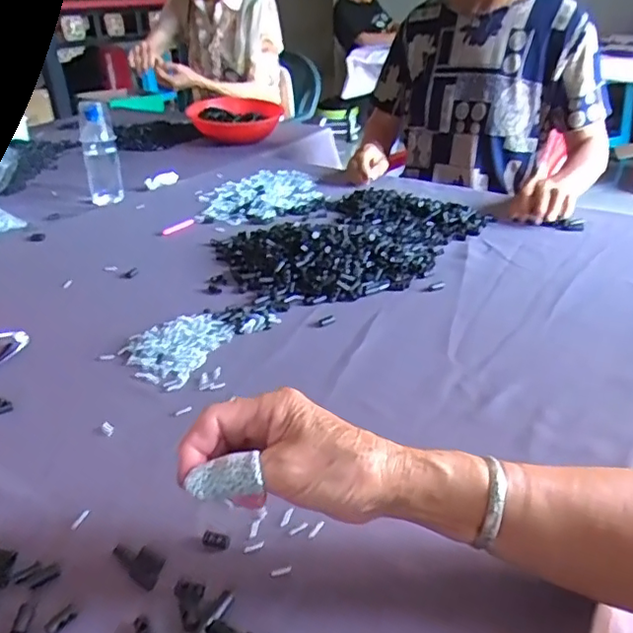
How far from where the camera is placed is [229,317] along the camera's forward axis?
64.3cm

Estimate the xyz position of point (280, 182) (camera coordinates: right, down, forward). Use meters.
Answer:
(-0.069, -0.258, 1.087)

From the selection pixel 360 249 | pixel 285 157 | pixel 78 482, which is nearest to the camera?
pixel 78 482

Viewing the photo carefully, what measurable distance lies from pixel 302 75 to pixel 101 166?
2.817 feet

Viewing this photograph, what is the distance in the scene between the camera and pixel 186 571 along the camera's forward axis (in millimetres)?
374

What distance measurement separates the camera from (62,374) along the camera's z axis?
578mm

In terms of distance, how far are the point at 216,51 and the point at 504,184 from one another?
0.980 meters

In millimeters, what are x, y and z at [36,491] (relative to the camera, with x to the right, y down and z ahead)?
(-218, 136, 439)

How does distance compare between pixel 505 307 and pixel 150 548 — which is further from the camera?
pixel 505 307

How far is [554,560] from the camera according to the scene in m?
0.325

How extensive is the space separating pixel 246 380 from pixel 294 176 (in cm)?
65.3

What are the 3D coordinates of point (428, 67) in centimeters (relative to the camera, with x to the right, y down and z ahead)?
(21.7, -48.2, 109.2)

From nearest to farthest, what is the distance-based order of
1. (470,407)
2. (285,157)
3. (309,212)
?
(470,407)
(309,212)
(285,157)

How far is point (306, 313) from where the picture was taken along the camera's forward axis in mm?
669

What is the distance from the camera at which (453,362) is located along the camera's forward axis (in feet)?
1.926

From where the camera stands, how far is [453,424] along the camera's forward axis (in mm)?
499

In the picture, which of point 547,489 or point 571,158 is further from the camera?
point 571,158

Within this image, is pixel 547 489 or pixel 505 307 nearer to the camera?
pixel 547 489

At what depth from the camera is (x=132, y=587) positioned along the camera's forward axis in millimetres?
366

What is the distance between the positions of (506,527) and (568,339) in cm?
34.9

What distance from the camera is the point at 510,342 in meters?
0.607

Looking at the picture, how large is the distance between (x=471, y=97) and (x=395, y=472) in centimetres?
90.9

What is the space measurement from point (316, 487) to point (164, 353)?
1.061ft
